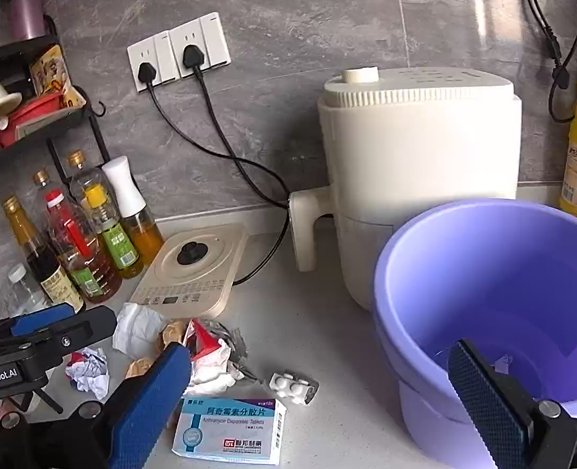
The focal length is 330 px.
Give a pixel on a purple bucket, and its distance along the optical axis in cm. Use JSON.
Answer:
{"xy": [514, 309], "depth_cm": 24.7}

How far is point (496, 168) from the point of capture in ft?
0.775

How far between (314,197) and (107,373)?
0.349m

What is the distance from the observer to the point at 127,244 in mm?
542

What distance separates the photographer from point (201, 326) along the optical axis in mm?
319

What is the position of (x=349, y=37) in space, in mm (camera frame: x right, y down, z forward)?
(79, -277, 390)

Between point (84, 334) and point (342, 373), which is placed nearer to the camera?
point (84, 334)

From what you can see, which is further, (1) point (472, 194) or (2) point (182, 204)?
(2) point (182, 204)

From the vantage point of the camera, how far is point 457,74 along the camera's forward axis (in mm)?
277

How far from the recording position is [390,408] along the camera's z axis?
0.262 m

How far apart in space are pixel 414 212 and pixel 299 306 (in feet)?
0.677

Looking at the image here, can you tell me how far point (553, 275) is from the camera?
204 millimetres

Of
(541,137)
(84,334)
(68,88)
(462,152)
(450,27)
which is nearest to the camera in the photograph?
(84,334)

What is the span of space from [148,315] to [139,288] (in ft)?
0.308

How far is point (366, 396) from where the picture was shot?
0.280 metres

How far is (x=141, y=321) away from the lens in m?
0.395

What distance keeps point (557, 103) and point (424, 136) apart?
365mm

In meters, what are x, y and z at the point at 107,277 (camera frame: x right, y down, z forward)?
(-0.327, 0.073, 0.516)

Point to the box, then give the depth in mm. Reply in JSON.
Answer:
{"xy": [231, 428], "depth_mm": 258}
